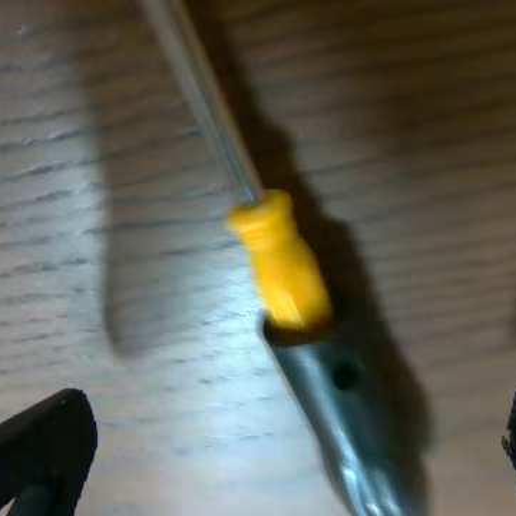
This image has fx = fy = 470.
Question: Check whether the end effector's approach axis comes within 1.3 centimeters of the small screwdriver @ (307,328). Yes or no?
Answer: No.

